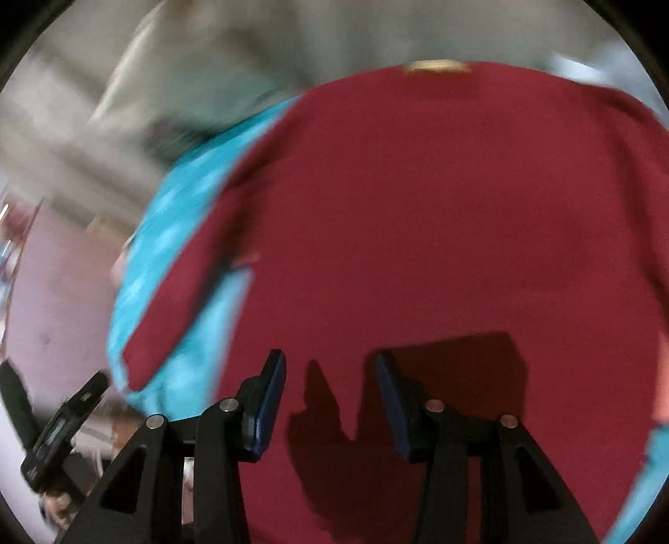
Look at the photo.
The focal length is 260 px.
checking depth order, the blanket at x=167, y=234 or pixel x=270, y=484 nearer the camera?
pixel x=270, y=484
